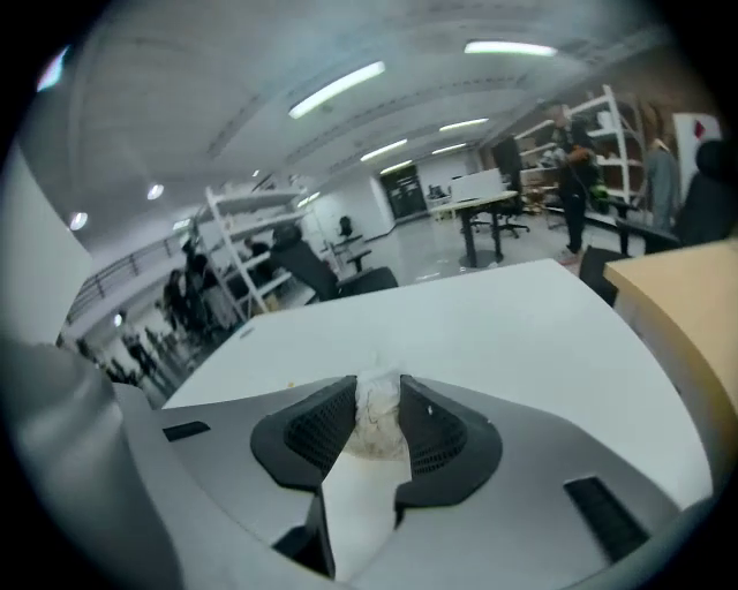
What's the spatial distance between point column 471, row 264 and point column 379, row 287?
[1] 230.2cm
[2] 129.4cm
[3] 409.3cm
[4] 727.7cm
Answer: [2]
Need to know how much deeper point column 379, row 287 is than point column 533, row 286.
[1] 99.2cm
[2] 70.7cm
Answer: [1]
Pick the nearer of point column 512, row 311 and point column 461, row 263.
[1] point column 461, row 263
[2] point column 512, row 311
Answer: [2]
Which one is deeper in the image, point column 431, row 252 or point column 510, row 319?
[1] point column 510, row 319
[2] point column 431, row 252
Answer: [2]
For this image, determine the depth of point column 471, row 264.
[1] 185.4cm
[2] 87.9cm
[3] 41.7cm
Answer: [1]
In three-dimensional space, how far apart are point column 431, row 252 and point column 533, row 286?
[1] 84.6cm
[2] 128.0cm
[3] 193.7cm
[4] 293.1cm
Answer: [4]
